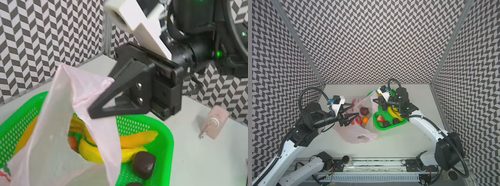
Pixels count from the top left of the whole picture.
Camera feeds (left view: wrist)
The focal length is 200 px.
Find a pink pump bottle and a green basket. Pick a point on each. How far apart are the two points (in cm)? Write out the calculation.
Pink pump bottle: at (214, 122), depth ~ 60.5 cm
Green basket: at (161, 141), depth ~ 49.4 cm
Difference in the image plane ~ 17.2 cm
Depth difference = 60.5 - 49.4 = 11.1 cm
Total distance = sqrt(difference in the image plane**2 + depth difference**2) = sqrt(17.2**2 + 11.1**2) = 20.5 cm
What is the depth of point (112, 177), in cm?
26.0
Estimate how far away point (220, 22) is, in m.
0.258
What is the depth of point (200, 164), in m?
0.563
